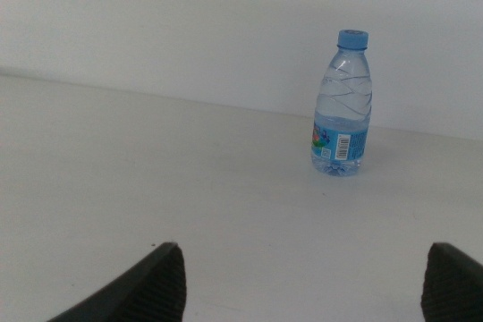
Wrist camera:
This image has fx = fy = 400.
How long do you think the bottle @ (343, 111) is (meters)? roughly 0.167 meters
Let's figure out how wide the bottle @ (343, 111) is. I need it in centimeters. roughly 6.2 centimeters
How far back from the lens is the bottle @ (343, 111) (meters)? roughly 0.454 meters
